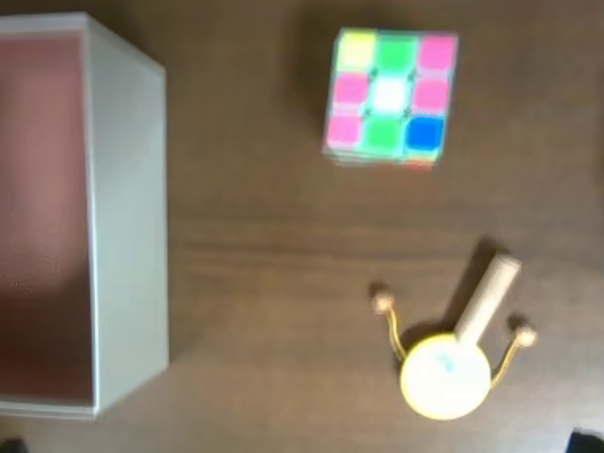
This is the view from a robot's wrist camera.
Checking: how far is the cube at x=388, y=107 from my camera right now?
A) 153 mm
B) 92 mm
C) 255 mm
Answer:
C) 255 mm
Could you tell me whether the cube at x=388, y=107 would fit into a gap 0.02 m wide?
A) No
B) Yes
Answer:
A) No
